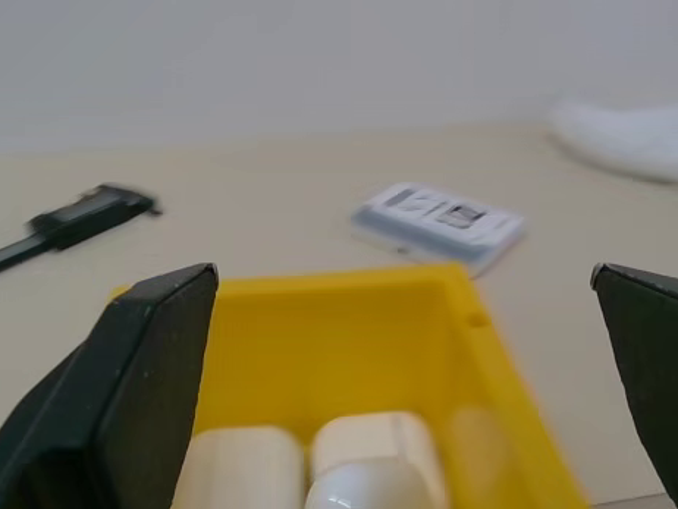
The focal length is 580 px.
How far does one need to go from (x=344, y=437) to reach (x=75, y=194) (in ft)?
0.974

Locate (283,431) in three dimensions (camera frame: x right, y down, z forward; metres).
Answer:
(-0.018, 0.057, 0.186)

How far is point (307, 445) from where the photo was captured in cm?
19.7

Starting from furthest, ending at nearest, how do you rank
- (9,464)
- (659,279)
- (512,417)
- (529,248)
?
(529,248) → (512,417) → (659,279) → (9,464)

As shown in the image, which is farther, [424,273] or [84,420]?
[424,273]

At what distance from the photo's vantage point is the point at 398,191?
37.4 centimetres

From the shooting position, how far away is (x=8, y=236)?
1.121 feet

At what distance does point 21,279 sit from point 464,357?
9.70 inches

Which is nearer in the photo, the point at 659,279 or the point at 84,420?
the point at 84,420

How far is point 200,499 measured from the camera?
0.541 ft

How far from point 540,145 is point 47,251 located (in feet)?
1.211

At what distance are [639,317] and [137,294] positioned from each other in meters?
0.074

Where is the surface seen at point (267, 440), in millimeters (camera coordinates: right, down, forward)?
(-22, 58, 179)

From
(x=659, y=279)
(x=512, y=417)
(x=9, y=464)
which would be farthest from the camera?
(x=512, y=417)

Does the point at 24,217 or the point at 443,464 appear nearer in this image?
the point at 443,464

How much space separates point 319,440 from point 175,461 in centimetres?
10.5

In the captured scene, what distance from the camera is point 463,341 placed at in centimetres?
16.3

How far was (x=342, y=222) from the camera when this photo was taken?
13.81 inches

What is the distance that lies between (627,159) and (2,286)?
407mm

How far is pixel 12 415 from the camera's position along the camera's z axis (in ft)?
0.206

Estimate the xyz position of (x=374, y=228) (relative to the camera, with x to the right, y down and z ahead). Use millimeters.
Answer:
(21, -16, 343)

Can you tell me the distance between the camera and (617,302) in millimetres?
95

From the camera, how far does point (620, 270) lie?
96mm
